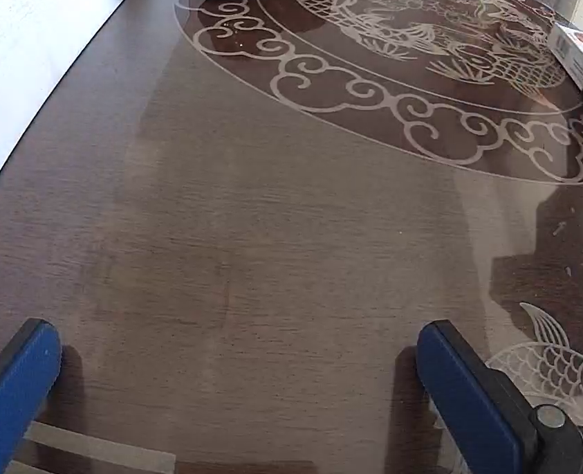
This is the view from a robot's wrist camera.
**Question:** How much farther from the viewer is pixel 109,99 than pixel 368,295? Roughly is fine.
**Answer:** around 2 in

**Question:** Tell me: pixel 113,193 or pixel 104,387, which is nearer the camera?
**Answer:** pixel 104,387

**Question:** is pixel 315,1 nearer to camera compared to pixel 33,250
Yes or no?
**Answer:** no

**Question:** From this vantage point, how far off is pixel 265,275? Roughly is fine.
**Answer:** around 5 in

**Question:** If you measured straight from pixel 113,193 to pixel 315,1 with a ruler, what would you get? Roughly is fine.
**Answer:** around 8 in

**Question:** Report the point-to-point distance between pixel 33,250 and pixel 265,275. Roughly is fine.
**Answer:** around 3 in

